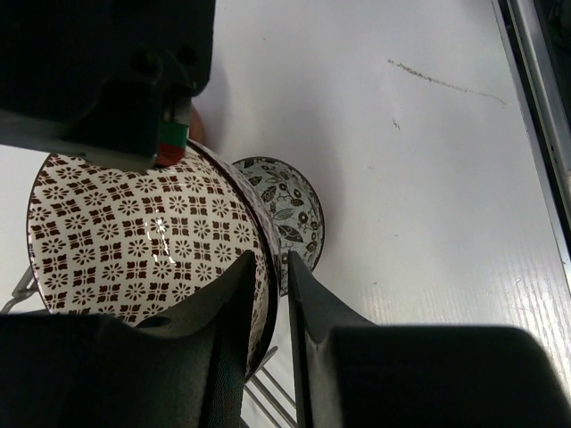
* **the surface at [506, 276] vs the surface at [277, 217] farther:** the surface at [277, 217]
* **which nearer the surface at [268, 100] or the surface at [451, 269]:** the surface at [451, 269]
* **farther from camera (the surface at [285, 320] vs the surface at [417, 224]):** the surface at [285, 320]
